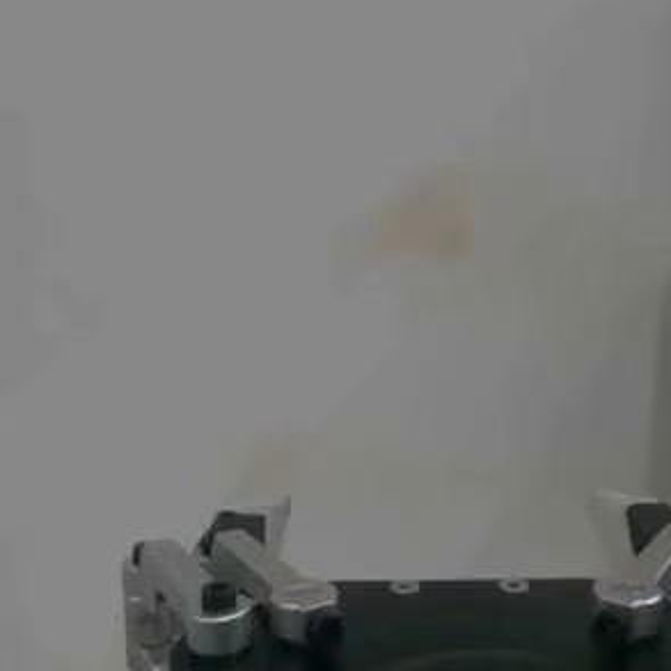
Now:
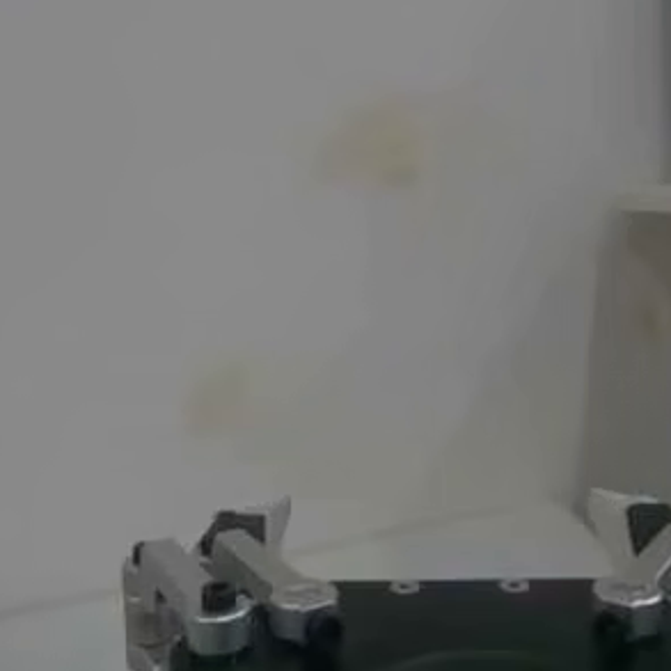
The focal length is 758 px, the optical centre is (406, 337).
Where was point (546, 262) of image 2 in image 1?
[604, 331]
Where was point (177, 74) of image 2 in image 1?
[228, 151]
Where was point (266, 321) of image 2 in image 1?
[317, 397]
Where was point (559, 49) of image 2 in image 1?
[615, 113]
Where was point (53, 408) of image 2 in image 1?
[104, 488]
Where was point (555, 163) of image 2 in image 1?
[612, 229]
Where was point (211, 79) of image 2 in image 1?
[262, 154]
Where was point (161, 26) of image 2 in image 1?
[212, 104]
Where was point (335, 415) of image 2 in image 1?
[387, 492]
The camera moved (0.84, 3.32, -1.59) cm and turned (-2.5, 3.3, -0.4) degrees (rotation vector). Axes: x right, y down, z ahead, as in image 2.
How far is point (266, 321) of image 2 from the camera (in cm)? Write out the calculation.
Same point in image 1: (317, 397)
Lens distortion: small
Corrected for the turn = (317, 397) rotated by (2.5, -3.3, 0.4) degrees = (272, 363)
Shift in y = 363 - 321 = 42 px
Pixels from centre = 363 - 337 = 26 px
Depth = (focal length × move down - pixels from centre × move ahead) / shift = (758 × 3.32 - 26 × (-1.59)) / 42 = (2516.56 - (-41.34)) / 42 = 2557.9 / 42 = 60.9 cm
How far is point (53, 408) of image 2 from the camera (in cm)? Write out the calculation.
Same point in image 1: (104, 488)
Lens distortion: small
Corrected for the turn = (104, 488) rotated by (2.5, -3.3, 0.4) degrees = (54, 455)
Shift in y = 455 - 408 = 47 px
Pixels from centre = 455 - 337 = 118 px
Depth = (focal length × move down - pixels from centre × move ahead) / shift = (758 × 3.32 - 118 × (-1.59)) / 47 = (2516.56 - (-187.62)) / 47 = 2704.18 / 47 = 57.5 cm
